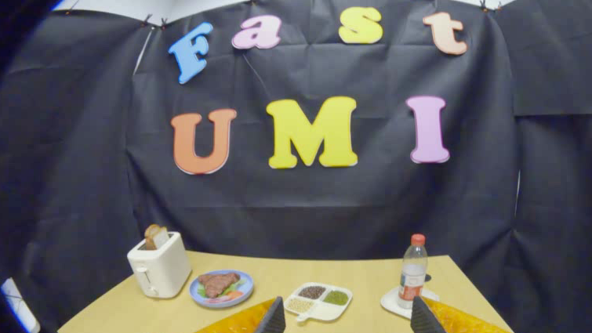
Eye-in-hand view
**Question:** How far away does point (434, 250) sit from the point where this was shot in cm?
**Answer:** 90.7 centimeters

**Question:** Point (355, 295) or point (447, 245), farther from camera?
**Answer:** Point (447, 245)

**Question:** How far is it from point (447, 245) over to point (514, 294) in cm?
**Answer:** 45.9 centimeters

